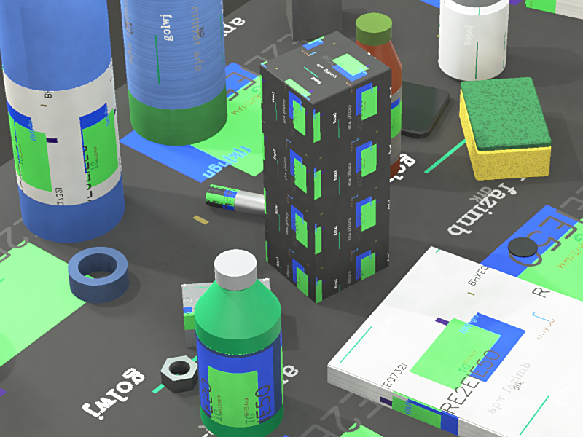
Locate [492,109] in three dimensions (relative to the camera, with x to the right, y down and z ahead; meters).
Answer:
(0.175, -0.095, 1.769)

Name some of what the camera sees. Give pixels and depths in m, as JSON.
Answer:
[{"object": "nut", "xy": [181, 380], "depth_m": 1.544}]

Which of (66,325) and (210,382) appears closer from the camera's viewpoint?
(210,382)

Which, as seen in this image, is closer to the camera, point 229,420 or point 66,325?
point 229,420

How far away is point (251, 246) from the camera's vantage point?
1.688 metres

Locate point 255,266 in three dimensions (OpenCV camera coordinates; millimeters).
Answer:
(-26, 34, 1438)

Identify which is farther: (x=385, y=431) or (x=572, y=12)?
(x=572, y=12)

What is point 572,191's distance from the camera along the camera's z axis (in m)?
1.739

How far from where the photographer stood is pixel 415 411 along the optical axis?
59.87 inches

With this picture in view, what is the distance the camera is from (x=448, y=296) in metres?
1.605

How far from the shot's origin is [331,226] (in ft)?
5.221

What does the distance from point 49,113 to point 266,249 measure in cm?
21.0

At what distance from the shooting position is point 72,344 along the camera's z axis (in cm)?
159.7

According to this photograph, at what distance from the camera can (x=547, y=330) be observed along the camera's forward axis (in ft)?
5.157

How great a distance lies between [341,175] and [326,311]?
0.122 m

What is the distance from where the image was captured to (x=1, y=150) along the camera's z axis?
3117mm

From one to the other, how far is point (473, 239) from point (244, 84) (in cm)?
30.2

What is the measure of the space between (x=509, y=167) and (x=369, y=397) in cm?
30.1
